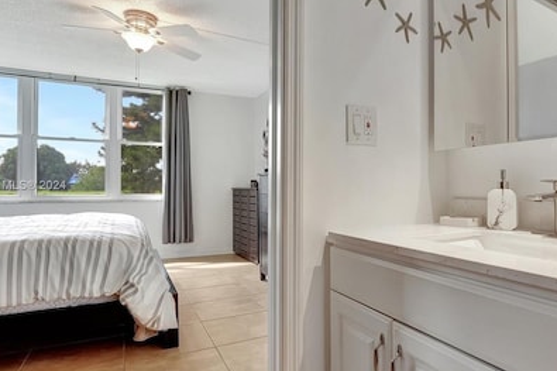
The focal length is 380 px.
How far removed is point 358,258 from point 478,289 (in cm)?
41

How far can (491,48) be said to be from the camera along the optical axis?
52.2 inches

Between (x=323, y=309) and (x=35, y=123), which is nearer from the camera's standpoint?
(x=323, y=309)

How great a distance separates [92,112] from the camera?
5.19m

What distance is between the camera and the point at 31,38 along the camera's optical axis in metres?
3.74

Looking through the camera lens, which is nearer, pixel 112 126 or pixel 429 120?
pixel 429 120

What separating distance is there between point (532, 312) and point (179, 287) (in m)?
3.70

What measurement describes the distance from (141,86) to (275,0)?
175 inches

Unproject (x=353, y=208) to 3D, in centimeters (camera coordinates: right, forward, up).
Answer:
(27, 131, -8)

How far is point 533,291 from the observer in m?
0.60

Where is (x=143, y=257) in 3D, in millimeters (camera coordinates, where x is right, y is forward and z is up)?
(-818, 2562, -451)

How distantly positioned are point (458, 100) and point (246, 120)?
4572 millimetres

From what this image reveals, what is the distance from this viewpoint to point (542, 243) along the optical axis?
99 cm

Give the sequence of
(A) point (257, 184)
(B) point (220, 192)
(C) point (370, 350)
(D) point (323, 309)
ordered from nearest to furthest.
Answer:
(C) point (370, 350)
(D) point (323, 309)
(A) point (257, 184)
(B) point (220, 192)

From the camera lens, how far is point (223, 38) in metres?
3.54

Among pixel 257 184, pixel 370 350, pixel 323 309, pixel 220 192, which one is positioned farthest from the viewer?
pixel 220 192

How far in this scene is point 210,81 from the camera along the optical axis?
4964 millimetres

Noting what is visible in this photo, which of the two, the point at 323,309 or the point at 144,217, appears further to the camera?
the point at 144,217

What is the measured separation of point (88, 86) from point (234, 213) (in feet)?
7.83

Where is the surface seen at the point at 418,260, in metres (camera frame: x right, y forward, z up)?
(0.33, 0.85, -0.17)

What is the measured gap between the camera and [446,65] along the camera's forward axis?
4.66 feet

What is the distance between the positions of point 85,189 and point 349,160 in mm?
4607

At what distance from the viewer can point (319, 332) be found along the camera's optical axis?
1.25 metres
